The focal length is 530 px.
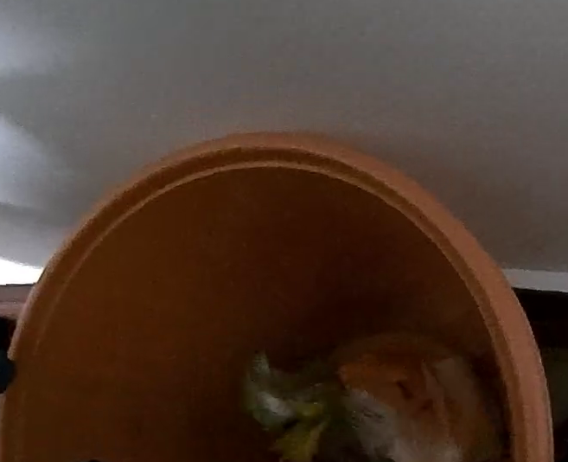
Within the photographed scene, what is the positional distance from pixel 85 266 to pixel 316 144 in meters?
0.12

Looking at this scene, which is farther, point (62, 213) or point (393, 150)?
point (62, 213)

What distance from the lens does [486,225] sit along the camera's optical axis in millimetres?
226

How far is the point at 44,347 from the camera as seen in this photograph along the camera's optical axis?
0.740 feet

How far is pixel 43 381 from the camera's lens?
224mm

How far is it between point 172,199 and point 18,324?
91 mm

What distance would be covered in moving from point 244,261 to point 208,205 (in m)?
0.04

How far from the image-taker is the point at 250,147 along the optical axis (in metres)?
0.19

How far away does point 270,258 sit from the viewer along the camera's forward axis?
25.2 cm

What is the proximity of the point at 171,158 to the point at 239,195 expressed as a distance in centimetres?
3.2

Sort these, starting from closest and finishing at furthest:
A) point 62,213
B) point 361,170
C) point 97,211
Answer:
point 361,170
point 97,211
point 62,213

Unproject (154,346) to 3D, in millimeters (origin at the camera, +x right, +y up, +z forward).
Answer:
(-67, -57, 262)

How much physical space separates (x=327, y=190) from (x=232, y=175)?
1.46 inches

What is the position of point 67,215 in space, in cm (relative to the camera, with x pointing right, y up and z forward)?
(-11.9, 1.4, 28.1)

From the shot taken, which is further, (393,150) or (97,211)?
(97,211)

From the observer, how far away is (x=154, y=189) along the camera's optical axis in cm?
21.6

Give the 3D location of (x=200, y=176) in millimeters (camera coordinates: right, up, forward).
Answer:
(-33, 22, 209)

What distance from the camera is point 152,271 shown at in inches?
9.67

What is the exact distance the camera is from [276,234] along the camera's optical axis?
0.24 meters

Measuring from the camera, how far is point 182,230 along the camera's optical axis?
236mm

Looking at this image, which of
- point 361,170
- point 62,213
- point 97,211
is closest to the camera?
point 361,170

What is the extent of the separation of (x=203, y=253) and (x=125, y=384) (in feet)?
0.26
